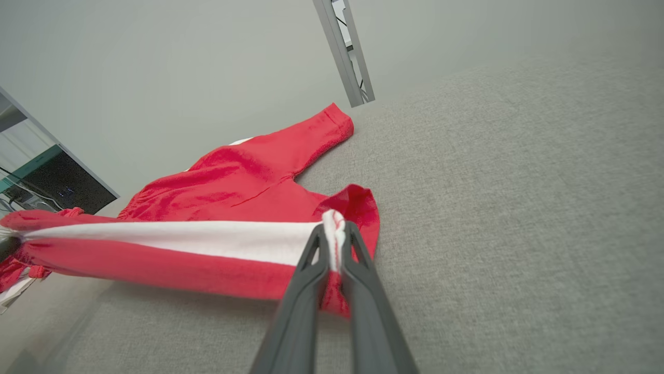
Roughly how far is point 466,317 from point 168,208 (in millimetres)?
284

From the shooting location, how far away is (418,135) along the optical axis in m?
0.246

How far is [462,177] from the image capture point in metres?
0.184

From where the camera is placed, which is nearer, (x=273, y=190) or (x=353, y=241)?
(x=353, y=241)

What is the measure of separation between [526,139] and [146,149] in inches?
39.73

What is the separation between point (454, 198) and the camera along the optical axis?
174 mm

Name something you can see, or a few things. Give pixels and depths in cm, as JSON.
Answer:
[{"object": "garment", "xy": [249, 176], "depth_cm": 28.3}]

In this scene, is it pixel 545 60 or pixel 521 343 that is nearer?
pixel 521 343

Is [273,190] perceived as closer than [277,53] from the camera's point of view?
Yes

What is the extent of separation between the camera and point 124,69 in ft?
2.196

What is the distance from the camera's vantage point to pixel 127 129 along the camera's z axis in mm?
791

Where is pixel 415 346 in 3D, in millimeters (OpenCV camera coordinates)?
(41, 67, 124)

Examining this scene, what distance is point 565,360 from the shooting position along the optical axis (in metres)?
0.100

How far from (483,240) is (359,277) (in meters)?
0.107

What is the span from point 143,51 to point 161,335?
75.5 centimetres

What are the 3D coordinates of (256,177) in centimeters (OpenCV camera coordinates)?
(-8.2, -3.3, 27.9)

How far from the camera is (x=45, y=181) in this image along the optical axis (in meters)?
1.368

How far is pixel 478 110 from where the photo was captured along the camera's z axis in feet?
0.795
